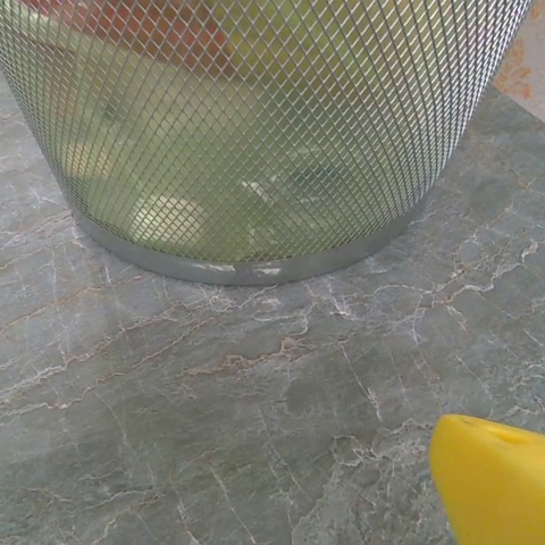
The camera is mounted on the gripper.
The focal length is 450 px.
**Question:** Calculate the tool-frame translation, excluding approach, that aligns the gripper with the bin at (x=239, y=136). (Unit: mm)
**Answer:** right: 10, up: 47

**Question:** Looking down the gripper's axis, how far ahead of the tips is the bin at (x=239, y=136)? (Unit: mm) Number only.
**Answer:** 83

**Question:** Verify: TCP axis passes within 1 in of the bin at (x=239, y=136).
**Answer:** no

